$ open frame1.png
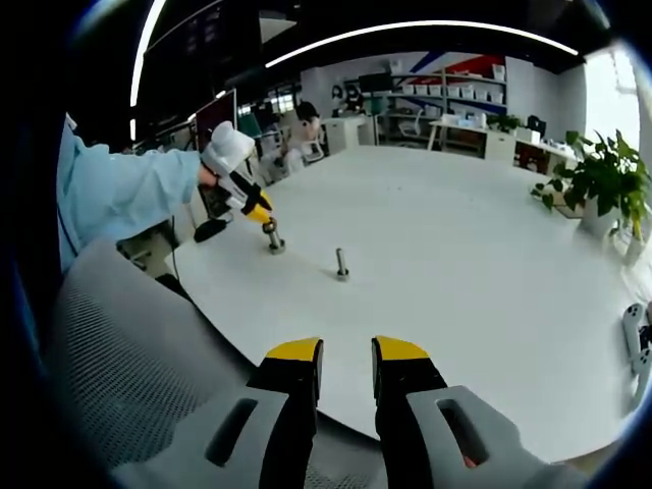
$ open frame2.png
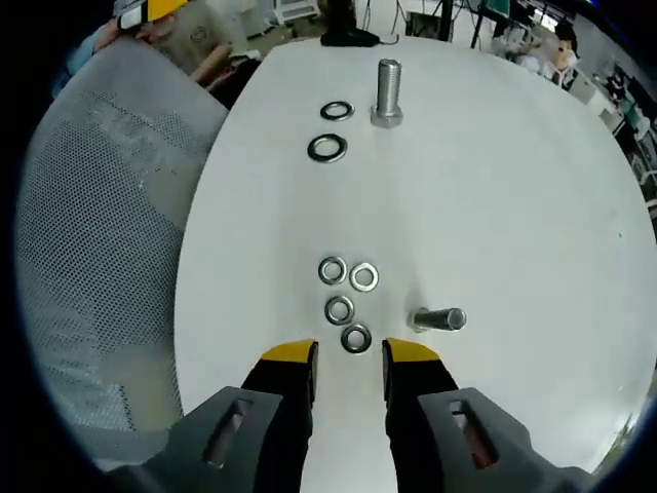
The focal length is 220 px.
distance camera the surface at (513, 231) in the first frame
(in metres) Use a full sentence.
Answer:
The range from the camera to the surface at (513, 231) in the first frame is 0.394 metres.
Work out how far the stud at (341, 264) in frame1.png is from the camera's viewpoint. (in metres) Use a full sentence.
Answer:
From the lens, the stud at (341, 264) in frame1.png is about 0.340 metres away.
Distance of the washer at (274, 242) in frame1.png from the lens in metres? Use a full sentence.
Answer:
The distance from the camera to the washer at (274, 242) in frame1.png comes out to 0.434 metres.
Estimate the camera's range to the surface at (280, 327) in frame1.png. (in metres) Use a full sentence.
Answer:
The estimated depth of the surface at (280, 327) in frame1.png from the camera is 0.292 metres.
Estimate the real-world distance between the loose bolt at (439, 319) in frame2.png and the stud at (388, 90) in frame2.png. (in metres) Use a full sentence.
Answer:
A string stretched from the loose bolt at (439, 319) in frame2.png to the stud at (388, 90) in frame2.png would measure 0.175 metres.
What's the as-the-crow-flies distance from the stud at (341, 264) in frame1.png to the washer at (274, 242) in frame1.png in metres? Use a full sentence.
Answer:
Taking depth into account, the stud at (341, 264) in frame1.png and the washer at (274, 242) in frame1.png are 0.171 metres apart.
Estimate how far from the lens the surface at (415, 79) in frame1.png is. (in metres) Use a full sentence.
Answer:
In camera coordinates, the surface at (415, 79) in frame1.png has a depth of 3.993 metres.
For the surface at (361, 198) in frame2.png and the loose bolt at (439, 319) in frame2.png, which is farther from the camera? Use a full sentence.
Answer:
Comparing the surface at (361, 198) in frame2.png with the loose bolt at (439, 319) in frame2.png, the object at greater depth is the surface at (361, 198) in frame2.png.
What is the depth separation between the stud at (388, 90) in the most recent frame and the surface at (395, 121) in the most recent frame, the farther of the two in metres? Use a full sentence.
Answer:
The camera's distance to the surface at (395, 121) in the most recent frame is greater than its distance to the stud at (388, 90) in the most recent frame by 0.030 metres.
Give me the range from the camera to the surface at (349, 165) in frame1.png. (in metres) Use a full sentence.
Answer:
Measured from the camera, the surface at (349, 165) in frame1.png is 0.893 metres away.
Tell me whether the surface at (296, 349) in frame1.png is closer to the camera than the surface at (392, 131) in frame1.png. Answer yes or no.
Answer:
yes
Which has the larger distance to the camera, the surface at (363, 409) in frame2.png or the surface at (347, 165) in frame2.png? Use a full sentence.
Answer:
Looking at the surface at (363, 409) in frame2.png and the surface at (347, 165) in frame2.png, the one further back is the surface at (347, 165) in frame2.png.
